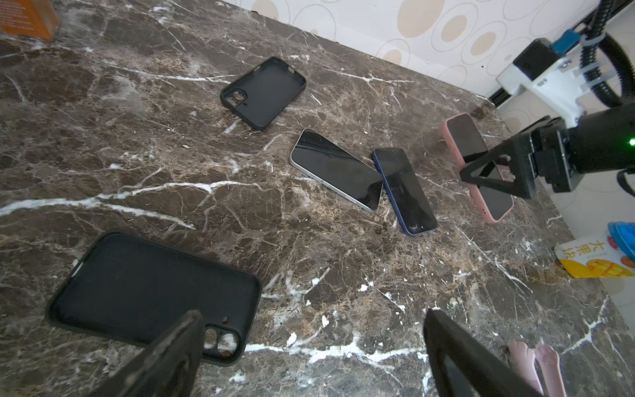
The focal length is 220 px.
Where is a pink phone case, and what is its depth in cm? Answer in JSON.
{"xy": [453, 144], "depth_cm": 34.3}
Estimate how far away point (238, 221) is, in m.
0.250
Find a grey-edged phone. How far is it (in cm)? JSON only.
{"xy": [318, 157], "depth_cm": 32.1}
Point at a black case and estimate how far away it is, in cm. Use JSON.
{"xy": [133, 284], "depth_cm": 19.1}
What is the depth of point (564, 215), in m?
0.564
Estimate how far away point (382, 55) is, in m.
0.581
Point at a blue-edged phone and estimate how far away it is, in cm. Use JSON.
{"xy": [415, 215], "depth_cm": 34.5}
